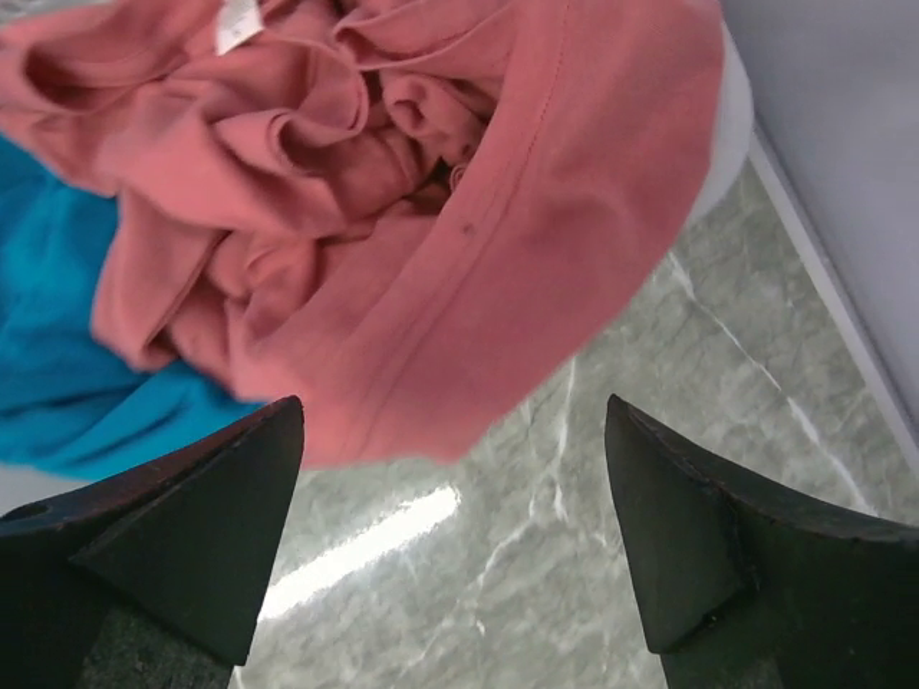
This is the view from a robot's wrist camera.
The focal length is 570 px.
| gripper tip distance to the cloth near (295, 254) | 10.9 centimetres |
